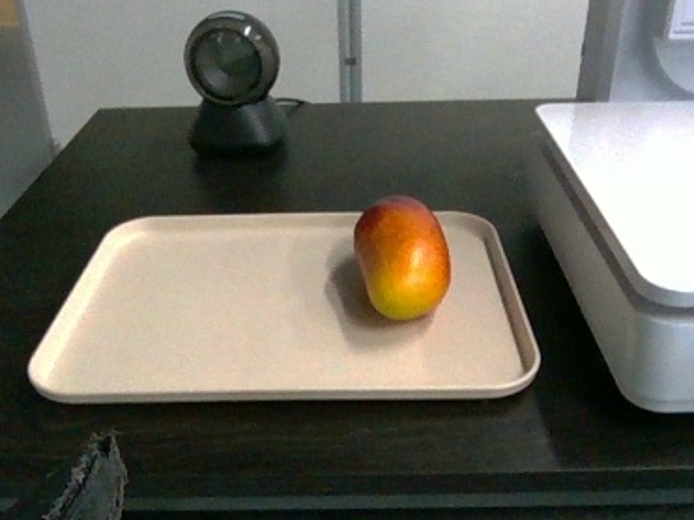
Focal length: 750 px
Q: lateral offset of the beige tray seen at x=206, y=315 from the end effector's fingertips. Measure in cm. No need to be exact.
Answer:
left: 11 centimeters
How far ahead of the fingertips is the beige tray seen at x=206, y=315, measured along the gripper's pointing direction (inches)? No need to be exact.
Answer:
14 inches
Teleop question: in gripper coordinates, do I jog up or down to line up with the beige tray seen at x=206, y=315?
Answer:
down
